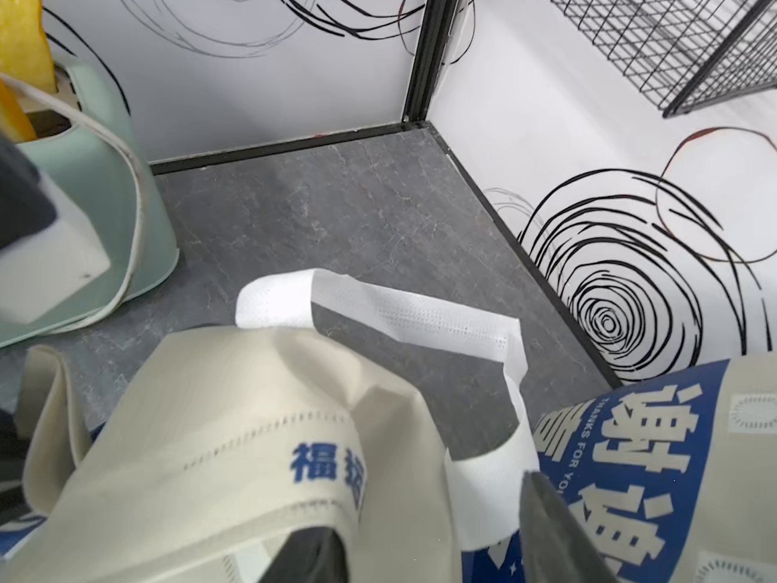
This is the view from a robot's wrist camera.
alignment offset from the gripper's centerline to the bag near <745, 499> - right by 14.9 centimeters, then down by 9.5 centimeters
